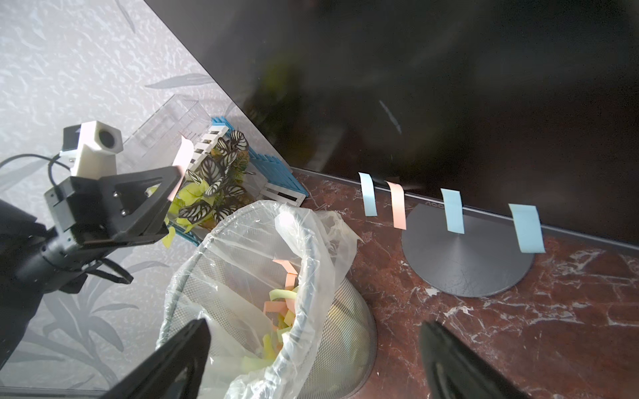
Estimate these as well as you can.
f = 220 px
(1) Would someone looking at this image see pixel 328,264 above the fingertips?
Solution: Yes.
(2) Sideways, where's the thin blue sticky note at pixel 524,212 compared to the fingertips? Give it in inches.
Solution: Right: 8.0 inches.
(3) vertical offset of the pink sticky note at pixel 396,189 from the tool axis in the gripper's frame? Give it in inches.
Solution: Down: 1.5 inches.
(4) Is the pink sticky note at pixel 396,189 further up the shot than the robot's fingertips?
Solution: Yes.
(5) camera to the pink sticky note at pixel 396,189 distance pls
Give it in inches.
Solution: 12.3 inches.
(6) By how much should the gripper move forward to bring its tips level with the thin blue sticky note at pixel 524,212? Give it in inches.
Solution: 5.0 inches.
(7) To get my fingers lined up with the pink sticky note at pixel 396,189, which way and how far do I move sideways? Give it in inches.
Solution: Right: 4.5 inches.
